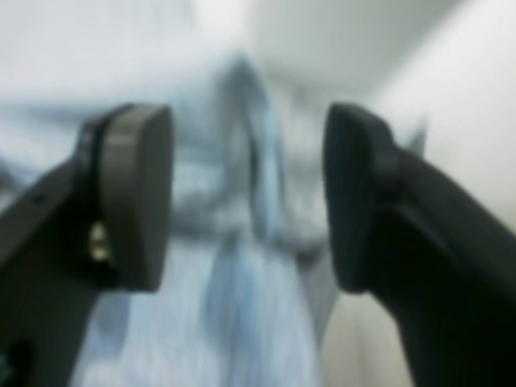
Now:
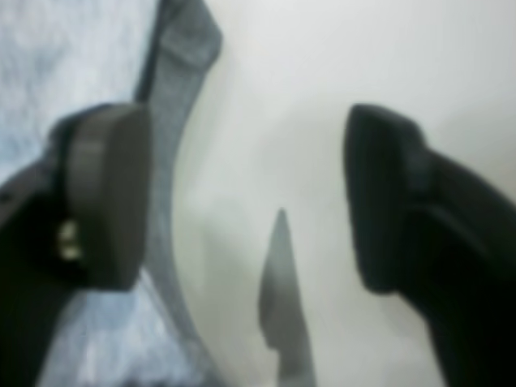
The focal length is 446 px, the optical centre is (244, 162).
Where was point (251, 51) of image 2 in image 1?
hidden
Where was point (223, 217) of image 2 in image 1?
[363, 323]
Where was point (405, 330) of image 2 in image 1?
out of view
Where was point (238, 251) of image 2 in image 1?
[364, 354]
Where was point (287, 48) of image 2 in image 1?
hidden
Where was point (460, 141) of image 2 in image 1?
out of view
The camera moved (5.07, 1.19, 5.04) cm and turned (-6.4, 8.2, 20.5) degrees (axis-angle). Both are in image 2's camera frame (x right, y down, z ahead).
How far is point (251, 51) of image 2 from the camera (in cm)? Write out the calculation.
Match in image 1: hidden, so can't triangulate
Depth ~ 16.0 cm
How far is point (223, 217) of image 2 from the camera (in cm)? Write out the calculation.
Match in image 1: (363, 323)
Lens distortion: small
Corrected for the turn = (363, 323) rotated by (6.4, -8.2, -20.5) degrees = (332, 228)
Disparity in x = 332 - 223 = 109 px
Pixels from centre = 332 - 244 = 88 px
Depth = (focal length * move right - pixels from centre * move ahead) / disparity = (446 * 5.07 - 88 * 5.04) / 109 = (2261.22 - 443.52) / 109 = 1817.7 / 109 = 16.7 cm
